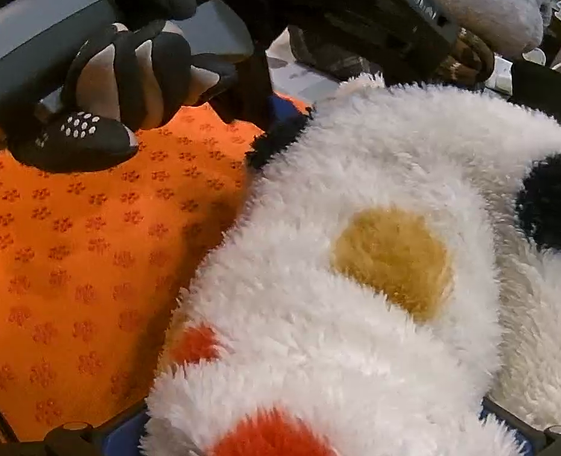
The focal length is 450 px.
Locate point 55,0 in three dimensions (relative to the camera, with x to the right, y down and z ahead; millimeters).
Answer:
(-72, -75, 117)

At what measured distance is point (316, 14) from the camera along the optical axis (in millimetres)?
176

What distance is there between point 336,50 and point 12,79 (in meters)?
0.411

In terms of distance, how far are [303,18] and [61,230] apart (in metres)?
0.167

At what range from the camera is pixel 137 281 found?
0.220 meters

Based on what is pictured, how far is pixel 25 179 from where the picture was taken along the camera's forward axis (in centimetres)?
25.2

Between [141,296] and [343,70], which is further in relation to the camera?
[343,70]

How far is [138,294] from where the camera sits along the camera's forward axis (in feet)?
0.707

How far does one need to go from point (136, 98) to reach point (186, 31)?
3.2 cm

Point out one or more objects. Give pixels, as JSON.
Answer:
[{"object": "orange cloth", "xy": [30, 263]}]

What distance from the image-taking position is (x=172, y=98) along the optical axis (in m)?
0.147

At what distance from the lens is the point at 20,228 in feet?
0.739

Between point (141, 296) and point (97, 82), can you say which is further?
point (141, 296)

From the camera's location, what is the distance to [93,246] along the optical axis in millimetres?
230

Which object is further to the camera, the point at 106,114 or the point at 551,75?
the point at 551,75

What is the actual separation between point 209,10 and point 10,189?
173mm

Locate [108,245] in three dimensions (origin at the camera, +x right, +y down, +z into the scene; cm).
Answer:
(-9.4, 0.7, 23.2)

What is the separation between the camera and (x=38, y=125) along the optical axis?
0.126 m
